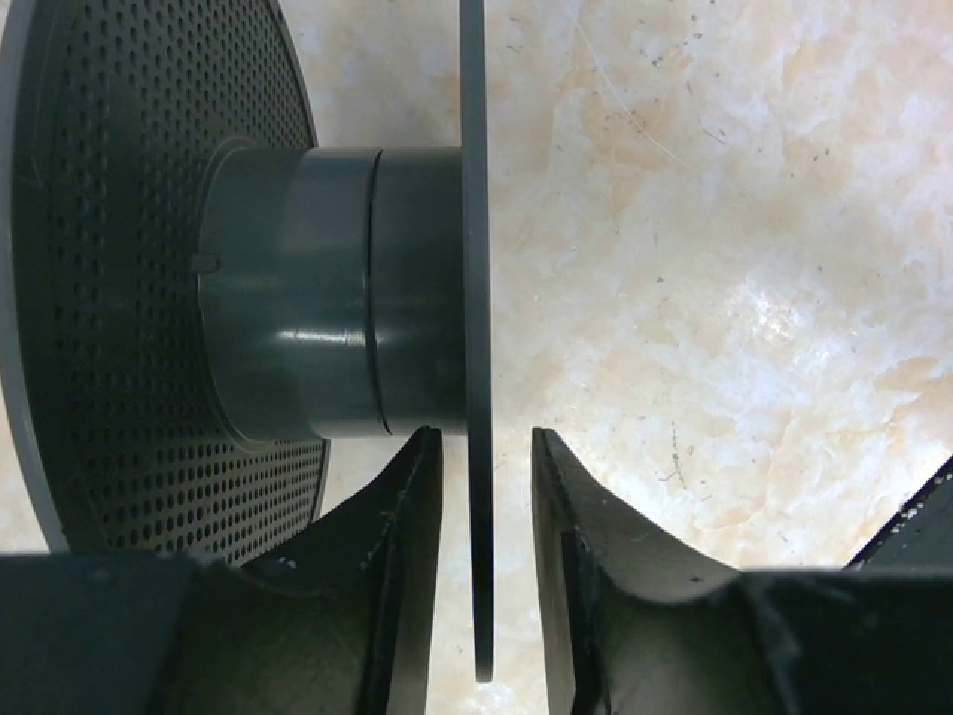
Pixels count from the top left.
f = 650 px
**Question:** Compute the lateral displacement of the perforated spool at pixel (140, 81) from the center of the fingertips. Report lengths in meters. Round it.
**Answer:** left 0.06 m

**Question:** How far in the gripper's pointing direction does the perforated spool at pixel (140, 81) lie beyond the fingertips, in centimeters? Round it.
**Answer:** 3 cm

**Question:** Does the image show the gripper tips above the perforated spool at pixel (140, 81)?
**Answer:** no

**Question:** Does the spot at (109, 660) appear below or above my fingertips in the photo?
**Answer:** below

